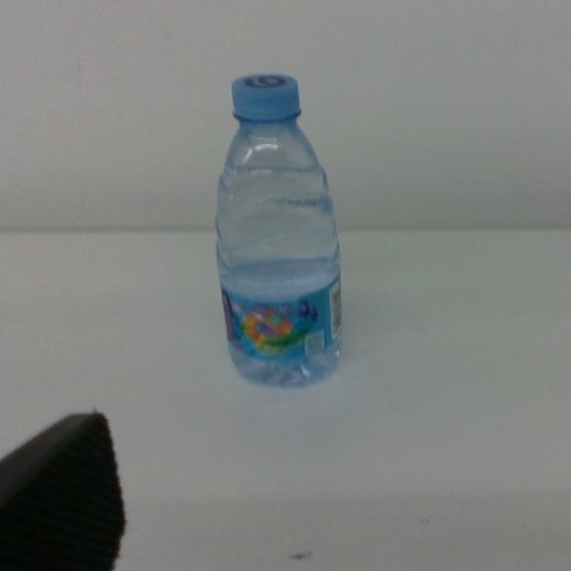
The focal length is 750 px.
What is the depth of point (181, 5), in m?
0.559
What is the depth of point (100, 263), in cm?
55.6
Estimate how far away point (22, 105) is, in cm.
59.4
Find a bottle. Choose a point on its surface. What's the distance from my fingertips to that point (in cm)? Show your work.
Where the fingertips would meet: pixel (416, 478), depth ≈ 11.9 cm
Bottle: pixel (277, 232), depth ≈ 36.5 cm
Forward = object depth − fingertip depth = 36.5 − 11.9 = 24.6 cm
Right of the fingertips ≈ -5.3 cm
Down from the fingertips ≈ -5.4 cm
Distance = √(forward² + right² + down²) = √(24.6² + (-5.3)² + (-5.4)²) = 25.7 cm
